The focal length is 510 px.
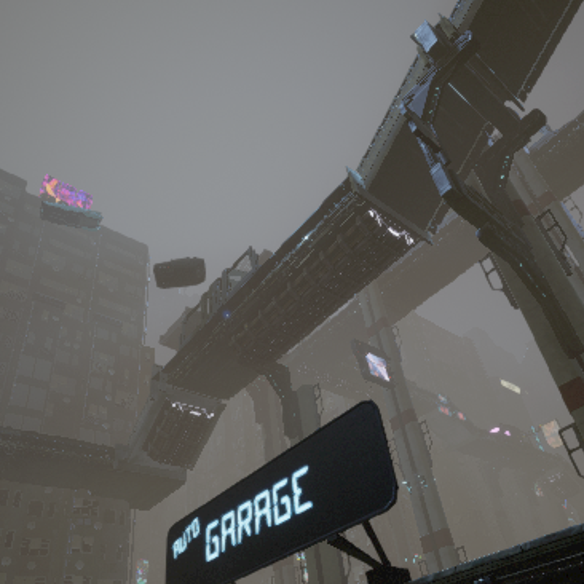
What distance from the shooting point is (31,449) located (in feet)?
105

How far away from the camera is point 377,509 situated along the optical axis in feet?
26.2

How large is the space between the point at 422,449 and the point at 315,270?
1743 centimetres

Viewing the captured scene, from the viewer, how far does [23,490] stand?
38.5m

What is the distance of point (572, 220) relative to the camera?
110 feet

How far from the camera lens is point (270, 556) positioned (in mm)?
9567

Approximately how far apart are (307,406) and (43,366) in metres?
28.4

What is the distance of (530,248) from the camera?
2134cm

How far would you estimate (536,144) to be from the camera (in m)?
39.7

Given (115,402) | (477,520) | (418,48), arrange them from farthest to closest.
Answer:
(477,520) > (115,402) > (418,48)

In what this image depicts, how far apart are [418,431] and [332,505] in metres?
29.5

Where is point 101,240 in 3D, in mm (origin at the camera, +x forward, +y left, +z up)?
(62855, 22653, 5748)

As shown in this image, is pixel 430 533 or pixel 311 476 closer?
pixel 311 476

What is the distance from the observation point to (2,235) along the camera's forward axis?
52.3 metres

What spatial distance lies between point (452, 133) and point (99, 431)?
3821cm

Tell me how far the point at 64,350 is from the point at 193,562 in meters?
43.6

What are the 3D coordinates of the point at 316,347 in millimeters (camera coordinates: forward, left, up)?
(52552, -2681, -5984)

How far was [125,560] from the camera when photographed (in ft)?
135

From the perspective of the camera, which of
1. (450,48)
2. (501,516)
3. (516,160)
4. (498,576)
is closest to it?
(498,576)

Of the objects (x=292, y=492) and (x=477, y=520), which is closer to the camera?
(x=292, y=492)

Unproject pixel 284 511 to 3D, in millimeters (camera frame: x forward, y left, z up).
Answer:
(9730, 126, -4410)

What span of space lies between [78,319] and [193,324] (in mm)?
14545

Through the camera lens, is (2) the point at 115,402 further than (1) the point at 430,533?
Yes
